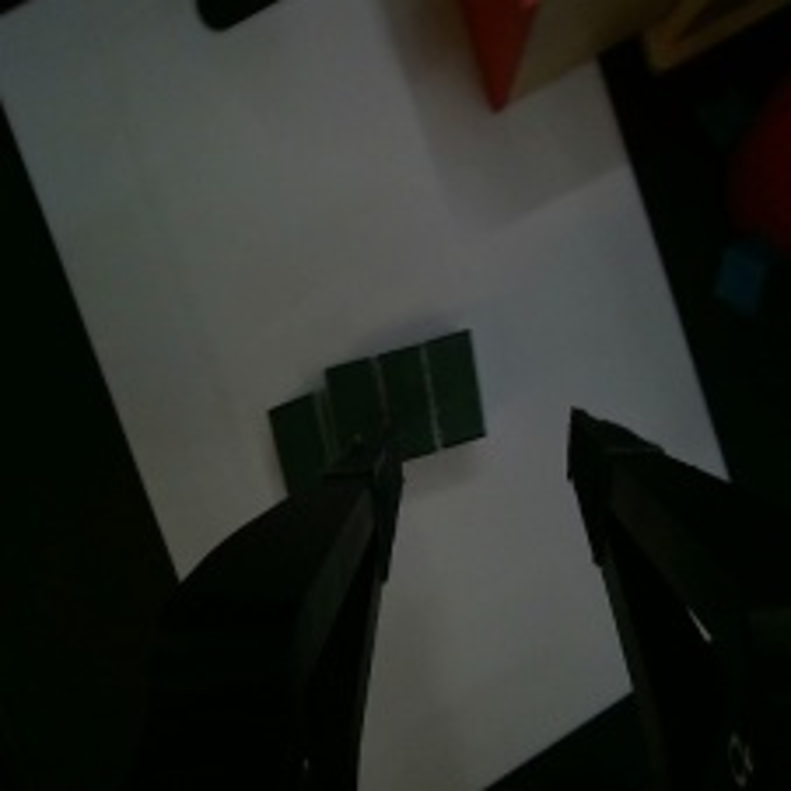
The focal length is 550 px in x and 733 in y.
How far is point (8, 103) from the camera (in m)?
0.261
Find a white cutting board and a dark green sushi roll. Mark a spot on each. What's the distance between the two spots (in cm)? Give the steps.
White cutting board: at (211, 250), depth ≈ 27.2 cm
Dark green sushi roll: at (379, 411), depth ≈ 23.8 cm
Difference in the image plane ≈ 10.6 cm
Depth difference = 27.2 − 23.8 = 3.4 cm
Total distance = √(difference in the image plane² + depth difference²) = √(10.6² + 3.4²) = 11.1 cm
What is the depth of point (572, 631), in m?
0.296
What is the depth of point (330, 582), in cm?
8.6
